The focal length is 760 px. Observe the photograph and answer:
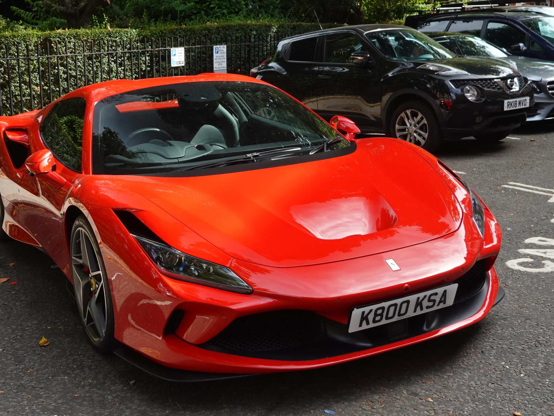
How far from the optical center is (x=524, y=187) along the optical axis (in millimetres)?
7431

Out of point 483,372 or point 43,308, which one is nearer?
point 483,372

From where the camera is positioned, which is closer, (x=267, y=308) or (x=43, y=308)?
(x=267, y=308)

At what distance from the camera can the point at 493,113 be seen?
9053 millimetres

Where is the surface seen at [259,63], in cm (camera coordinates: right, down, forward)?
(-31, -259, 1364)

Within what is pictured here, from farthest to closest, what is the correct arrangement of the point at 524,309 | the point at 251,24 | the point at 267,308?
the point at 251,24
the point at 524,309
the point at 267,308

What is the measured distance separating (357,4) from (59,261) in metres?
16.7

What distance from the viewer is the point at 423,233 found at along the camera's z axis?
11.8ft

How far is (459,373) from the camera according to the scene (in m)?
3.50

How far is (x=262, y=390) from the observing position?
3.39m

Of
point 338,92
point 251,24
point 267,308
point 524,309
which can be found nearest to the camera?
point 267,308

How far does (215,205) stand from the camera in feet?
11.9

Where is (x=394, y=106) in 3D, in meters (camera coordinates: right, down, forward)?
(1.48, -1.28, 9.50)

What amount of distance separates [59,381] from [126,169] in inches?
47.0

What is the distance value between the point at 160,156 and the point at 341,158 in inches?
40.9

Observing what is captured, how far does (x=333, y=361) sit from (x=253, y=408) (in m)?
0.40

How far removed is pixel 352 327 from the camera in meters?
3.23

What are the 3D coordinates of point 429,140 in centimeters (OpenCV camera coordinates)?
(185, -82, 918)

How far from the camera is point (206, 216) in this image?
3534 millimetres

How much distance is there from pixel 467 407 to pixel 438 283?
1.80 feet

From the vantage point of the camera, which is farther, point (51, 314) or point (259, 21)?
point (259, 21)

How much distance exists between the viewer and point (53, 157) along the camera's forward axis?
4.70m

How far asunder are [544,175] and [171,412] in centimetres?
592
